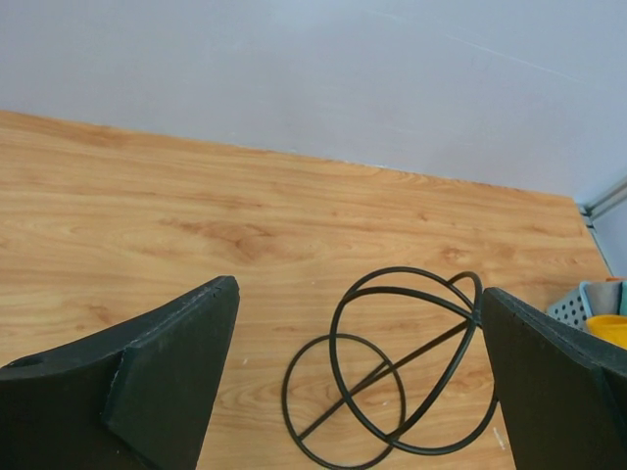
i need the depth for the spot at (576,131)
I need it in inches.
25.0 in.
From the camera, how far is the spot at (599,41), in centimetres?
49.2 cm.
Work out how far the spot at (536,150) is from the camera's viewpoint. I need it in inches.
26.4 in.
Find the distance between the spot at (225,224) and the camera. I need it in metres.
0.525 m.
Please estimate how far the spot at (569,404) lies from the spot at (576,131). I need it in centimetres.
69.9 cm.
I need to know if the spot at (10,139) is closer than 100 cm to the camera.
Yes.
